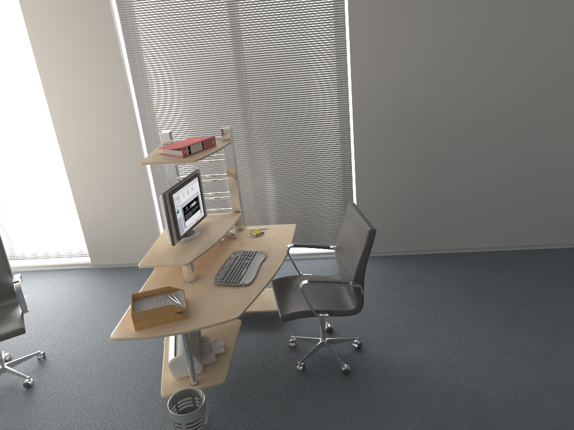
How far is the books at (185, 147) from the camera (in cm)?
354.0
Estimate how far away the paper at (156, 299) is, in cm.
293.9
